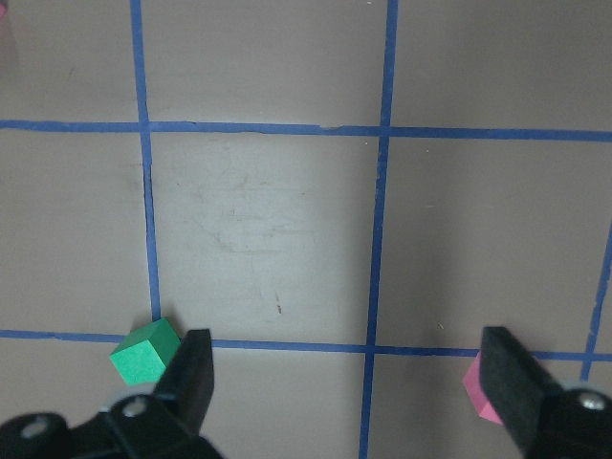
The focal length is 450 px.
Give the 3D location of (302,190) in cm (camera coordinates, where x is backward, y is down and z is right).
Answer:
(-45.8, -3.8, -1.1)

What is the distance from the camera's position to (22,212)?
1.556ft

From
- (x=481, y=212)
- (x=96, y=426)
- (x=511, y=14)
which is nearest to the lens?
(x=96, y=426)

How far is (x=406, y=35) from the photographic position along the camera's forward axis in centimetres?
41.6

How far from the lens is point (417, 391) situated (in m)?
0.51

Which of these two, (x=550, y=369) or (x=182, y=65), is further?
(x=550, y=369)

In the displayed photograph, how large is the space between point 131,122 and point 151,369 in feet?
0.82

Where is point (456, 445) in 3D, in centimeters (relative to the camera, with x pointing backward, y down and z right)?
(-52.7, 25.6, 16.9)

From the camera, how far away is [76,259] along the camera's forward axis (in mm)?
486

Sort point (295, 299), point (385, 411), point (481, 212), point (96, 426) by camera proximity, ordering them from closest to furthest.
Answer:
point (96, 426)
point (481, 212)
point (295, 299)
point (385, 411)

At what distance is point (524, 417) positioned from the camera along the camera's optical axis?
114mm

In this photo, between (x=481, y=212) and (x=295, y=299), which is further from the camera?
(x=295, y=299)

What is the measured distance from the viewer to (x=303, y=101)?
43.5 cm

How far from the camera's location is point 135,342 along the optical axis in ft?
1.50

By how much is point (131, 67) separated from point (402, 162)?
280 mm

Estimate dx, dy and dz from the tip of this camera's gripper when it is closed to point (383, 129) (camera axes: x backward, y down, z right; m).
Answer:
(-0.280, -0.135, 0.057)

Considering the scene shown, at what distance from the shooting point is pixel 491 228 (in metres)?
0.46

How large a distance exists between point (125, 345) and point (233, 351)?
11.5 cm

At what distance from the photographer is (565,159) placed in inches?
17.27

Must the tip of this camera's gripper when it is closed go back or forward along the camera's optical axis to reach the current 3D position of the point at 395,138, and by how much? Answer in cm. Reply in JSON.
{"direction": "forward", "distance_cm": 28.2}

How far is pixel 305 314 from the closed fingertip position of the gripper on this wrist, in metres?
0.34

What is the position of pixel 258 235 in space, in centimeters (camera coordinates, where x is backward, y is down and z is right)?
(-47.2, 0.8, -5.8)

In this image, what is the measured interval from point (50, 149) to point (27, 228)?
0.09 metres

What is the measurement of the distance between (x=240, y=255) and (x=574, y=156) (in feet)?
1.15

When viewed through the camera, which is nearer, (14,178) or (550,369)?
(14,178)

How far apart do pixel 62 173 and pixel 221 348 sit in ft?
0.83

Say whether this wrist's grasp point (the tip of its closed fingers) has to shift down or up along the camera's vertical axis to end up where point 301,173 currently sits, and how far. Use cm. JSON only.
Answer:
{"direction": "up", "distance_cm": 9.4}
